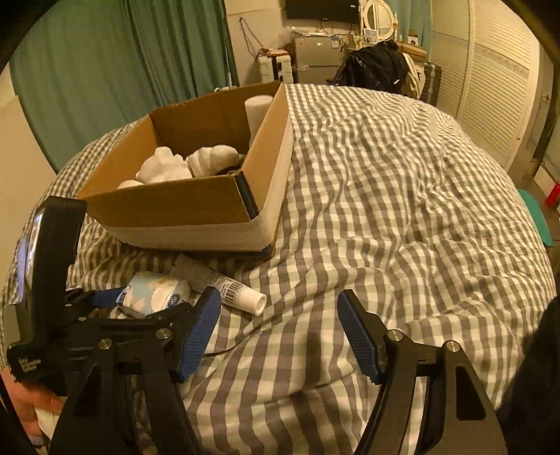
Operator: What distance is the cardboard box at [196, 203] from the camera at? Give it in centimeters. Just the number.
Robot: 13.2
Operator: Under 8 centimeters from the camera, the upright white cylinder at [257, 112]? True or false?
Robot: false
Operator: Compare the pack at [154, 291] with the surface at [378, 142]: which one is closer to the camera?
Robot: pack at [154, 291]
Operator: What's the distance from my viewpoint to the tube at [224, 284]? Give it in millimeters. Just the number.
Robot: 174
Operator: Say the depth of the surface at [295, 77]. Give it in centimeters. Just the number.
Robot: 141.5
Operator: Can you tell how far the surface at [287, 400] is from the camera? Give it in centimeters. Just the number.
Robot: 9.9
